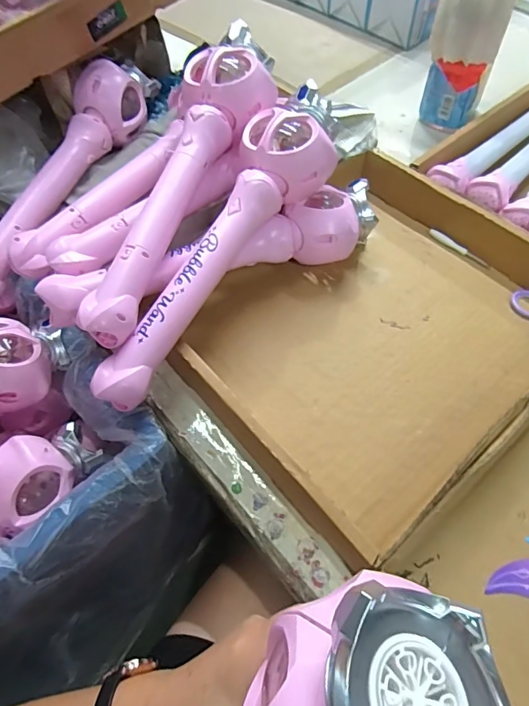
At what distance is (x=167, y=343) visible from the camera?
1.322 feet

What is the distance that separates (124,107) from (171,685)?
1.984 ft

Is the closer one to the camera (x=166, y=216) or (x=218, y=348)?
(x=166, y=216)

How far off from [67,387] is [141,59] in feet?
1.556

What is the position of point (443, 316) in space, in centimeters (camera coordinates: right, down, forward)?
(19.9, -4.0, 48.9)

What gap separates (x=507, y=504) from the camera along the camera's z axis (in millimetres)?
383

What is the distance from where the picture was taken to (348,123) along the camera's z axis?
0.577 m

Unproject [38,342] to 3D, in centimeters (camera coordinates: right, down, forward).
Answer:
(-23.4, -1.1, 45.7)

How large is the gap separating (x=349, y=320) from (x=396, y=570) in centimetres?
25.3

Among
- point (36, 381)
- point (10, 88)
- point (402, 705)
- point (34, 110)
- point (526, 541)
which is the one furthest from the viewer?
point (34, 110)

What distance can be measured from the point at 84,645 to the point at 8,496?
226mm

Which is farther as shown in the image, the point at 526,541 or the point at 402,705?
the point at 526,541

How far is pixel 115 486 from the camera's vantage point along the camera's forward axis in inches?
15.23

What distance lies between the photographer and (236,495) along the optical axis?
40.3 centimetres

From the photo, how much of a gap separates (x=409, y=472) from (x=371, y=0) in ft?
2.800

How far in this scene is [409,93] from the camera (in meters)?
0.719

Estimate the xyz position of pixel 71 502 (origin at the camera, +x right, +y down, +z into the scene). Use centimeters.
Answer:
(-16.7, 12.9, 38.1)

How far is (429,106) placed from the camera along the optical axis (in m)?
0.655

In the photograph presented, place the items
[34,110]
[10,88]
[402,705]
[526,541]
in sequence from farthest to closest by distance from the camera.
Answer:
[34,110] → [10,88] → [526,541] → [402,705]

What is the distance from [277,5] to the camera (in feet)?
3.104

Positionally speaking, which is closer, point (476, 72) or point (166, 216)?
point (166, 216)

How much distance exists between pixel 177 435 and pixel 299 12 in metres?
0.942

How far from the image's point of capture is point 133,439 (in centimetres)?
40.8
